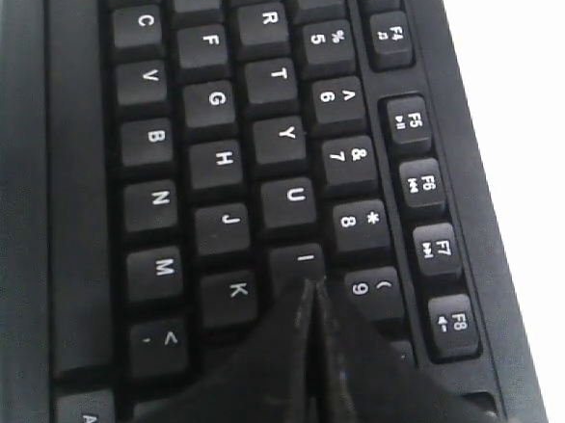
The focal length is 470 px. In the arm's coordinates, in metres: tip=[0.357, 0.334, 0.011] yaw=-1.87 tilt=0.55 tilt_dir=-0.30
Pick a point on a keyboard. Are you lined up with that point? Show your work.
Keyboard: at (247, 143)
Going straight down, the gripper lands at: (313, 337)
Gap right in the image ≈ -0.020 m
Gap up in the image ≈ 0.055 m
Image right, in the arm's axes = (cos(yaw), sin(yaw)) = (cos(-1.87), sin(-1.87)) = (-0.295, -0.956)
Image up, in the arm's axes = (-sin(yaw), cos(yaw)) = (0.956, -0.295)
Move = gap right × image right + gap up × image up = -0.020 × (-0.295, -0.956) + 0.055 × (0.956, -0.295) = (0.058, 0.003) m
Goal = tip + move = (0.357, 0.334) + (0.058, 0.003) = (0.415, 0.337) m
Length of the move = √(0.058² + 0.003²) = 0.058 m
Lined up (within 0.02 m)? 0.058 ≥ 0.02, so no
